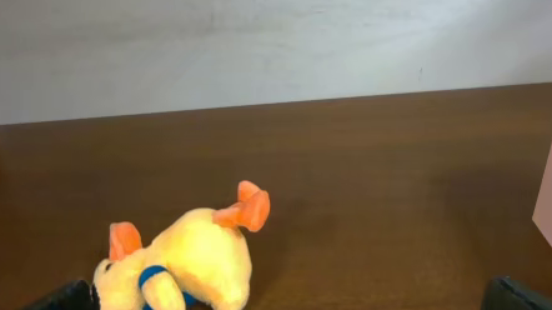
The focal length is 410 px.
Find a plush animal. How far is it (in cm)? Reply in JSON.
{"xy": [192, 268], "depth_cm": 28.7}
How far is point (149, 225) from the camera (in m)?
0.399
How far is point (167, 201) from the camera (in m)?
0.432
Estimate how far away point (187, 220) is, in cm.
30.9
